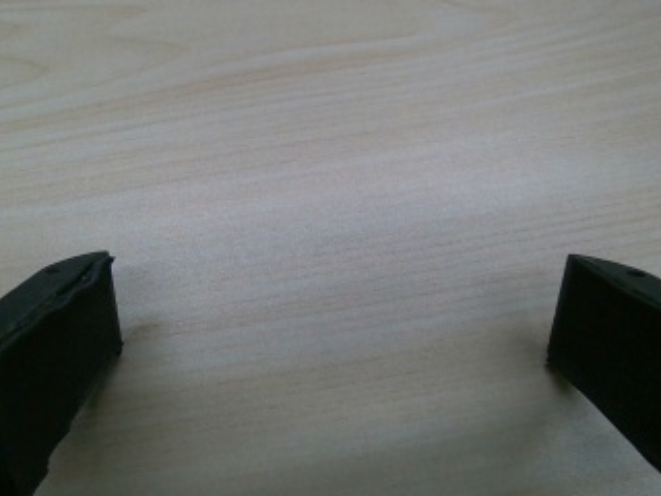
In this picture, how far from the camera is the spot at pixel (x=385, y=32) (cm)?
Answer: approximately 14.4 centimeters
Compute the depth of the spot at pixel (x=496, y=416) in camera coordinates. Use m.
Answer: approximately 0.095 meters
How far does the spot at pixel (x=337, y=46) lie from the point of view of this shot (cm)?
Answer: approximately 14.0 centimeters
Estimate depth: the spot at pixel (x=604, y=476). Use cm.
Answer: approximately 9.1 centimeters
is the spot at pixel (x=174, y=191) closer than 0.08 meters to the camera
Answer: no
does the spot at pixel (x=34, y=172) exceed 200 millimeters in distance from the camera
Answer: no
